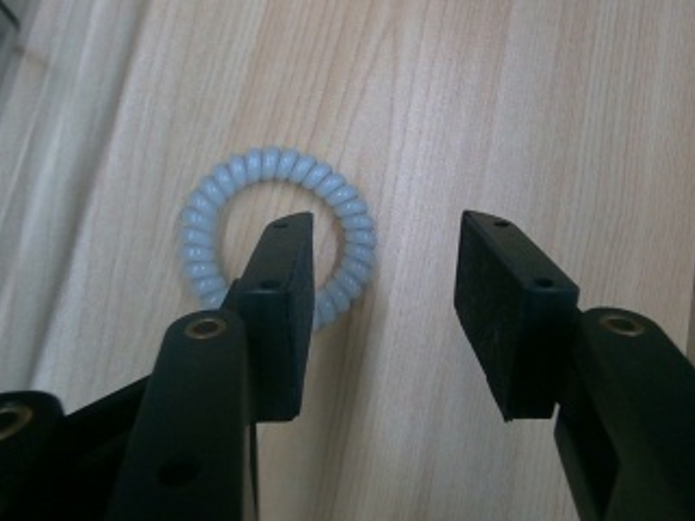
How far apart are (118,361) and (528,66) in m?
0.153

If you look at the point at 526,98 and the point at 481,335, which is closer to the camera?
the point at 481,335

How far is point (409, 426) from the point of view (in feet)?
0.450

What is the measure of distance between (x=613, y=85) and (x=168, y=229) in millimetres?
152

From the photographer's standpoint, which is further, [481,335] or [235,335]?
[481,335]

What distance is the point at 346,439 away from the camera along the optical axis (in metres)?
0.134

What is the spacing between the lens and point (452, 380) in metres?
0.140

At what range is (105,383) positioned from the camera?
124 mm

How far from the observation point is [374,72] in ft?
0.471

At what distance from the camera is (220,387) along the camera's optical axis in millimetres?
62

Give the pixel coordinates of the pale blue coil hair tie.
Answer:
[272,166]

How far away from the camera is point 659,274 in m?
0.156

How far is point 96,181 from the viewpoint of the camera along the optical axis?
127 millimetres

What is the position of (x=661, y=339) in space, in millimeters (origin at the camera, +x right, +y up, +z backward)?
(47, -12, -69)

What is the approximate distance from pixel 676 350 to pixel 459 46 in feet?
0.383

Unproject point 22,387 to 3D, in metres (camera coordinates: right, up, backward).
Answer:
(-0.082, -0.032, -0.120)

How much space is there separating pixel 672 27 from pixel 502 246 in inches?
5.53

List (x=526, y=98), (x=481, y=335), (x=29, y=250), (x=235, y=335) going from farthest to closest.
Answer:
(x=526, y=98) → (x=29, y=250) → (x=481, y=335) → (x=235, y=335)
